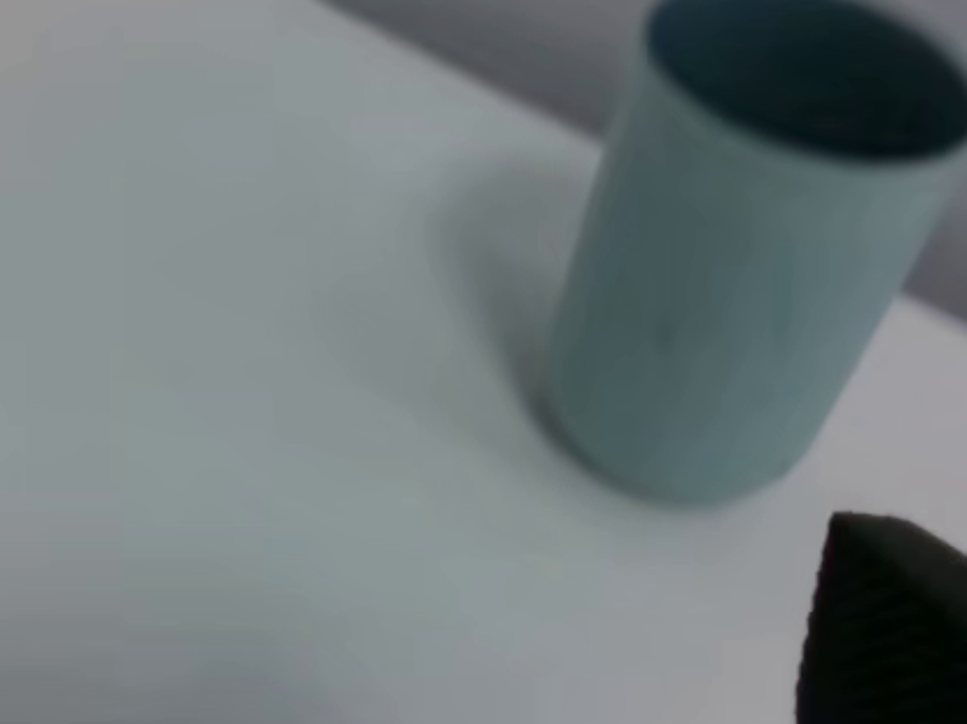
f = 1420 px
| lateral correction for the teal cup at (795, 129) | Right. |
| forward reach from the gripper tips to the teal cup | 21.3 cm. |
